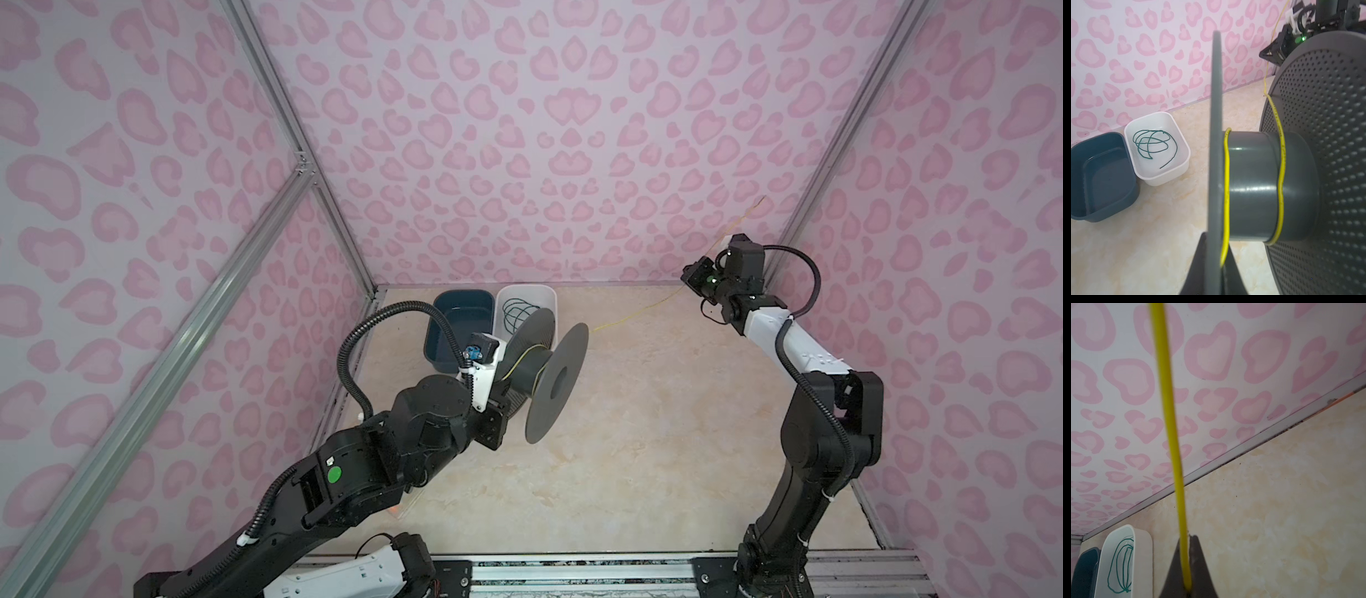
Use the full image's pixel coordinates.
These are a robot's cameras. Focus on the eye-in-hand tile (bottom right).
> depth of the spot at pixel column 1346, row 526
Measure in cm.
24.9
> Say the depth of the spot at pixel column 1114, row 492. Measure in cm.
44.1
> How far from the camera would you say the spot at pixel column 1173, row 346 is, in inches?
8.2
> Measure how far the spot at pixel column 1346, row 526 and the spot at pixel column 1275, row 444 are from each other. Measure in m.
0.149
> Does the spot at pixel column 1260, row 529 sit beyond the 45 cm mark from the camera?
nope
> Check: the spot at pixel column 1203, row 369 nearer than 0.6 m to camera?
yep
